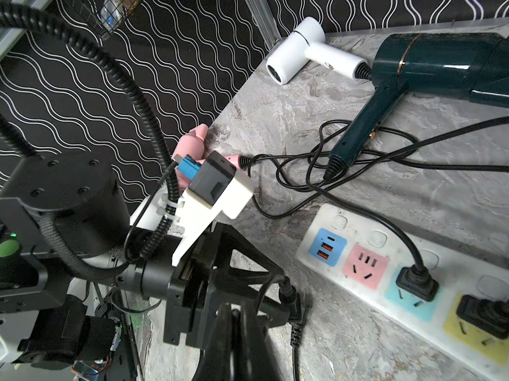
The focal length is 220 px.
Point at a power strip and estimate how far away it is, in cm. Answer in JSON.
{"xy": [340, 256], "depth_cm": 24.5}
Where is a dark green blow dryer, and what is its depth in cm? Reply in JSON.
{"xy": [484, 68], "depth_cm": 23.8}
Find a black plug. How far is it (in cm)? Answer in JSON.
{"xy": [414, 280], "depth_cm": 18.3}
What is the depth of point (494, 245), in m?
0.204
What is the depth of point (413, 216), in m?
0.250
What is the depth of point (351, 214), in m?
0.259
